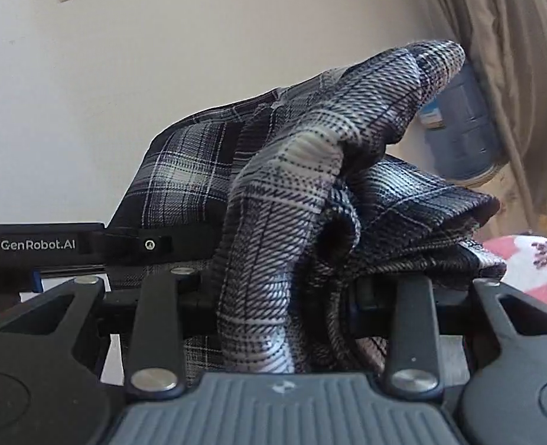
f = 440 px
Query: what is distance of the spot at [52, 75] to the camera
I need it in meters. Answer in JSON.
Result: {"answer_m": 1.03}
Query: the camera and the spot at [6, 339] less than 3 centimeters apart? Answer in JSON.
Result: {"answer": false}
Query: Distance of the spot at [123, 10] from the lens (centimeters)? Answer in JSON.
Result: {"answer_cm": 110}
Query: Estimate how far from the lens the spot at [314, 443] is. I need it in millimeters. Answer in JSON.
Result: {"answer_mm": 52}
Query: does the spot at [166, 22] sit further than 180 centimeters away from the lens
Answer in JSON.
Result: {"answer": false}
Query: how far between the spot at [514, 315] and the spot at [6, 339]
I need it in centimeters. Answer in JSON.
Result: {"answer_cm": 10}
